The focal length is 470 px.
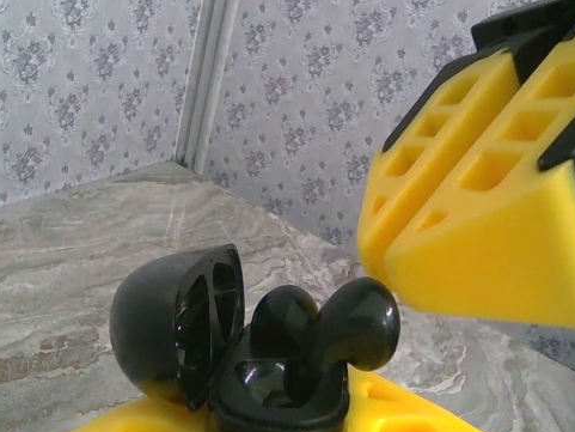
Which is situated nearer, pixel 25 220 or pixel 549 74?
pixel 549 74

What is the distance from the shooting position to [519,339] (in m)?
0.689

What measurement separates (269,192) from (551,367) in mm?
491

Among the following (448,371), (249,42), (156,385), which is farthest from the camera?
(249,42)

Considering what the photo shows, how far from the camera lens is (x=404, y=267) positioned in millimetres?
85

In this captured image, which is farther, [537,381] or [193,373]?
[537,381]

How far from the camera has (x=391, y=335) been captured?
0.252 ft

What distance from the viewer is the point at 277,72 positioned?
2.498 feet

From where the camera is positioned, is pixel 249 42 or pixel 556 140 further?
pixel 249 42

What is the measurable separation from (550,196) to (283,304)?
0.046 meters

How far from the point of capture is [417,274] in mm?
84

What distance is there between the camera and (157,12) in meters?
0.667

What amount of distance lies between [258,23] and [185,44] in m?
0.122

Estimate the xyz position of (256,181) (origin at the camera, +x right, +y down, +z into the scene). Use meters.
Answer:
(-0.056, -0.061, 0.841)

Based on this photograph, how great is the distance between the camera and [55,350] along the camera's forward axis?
0.386 m

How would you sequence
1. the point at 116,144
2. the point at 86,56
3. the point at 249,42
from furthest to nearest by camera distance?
the point at 249,42
the point at 116,144
the point at 86,56

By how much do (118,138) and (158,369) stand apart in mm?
704

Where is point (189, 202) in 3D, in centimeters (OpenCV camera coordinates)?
(-14.7, -1.9, 69.5)

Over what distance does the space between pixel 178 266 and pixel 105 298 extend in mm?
428

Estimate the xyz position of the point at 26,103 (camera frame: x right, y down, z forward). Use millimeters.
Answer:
(-311, -134, 542)

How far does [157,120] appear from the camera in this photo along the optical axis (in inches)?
30.56

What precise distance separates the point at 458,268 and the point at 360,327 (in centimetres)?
2.1

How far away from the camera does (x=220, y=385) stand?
0.071 m
